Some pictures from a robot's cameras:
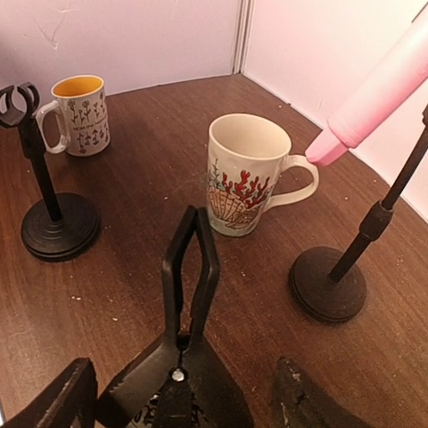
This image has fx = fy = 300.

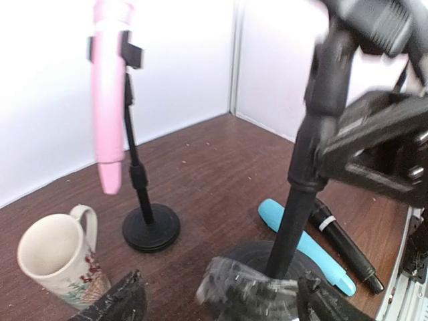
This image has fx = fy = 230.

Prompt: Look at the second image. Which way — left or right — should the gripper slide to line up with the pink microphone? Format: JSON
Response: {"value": "left"}

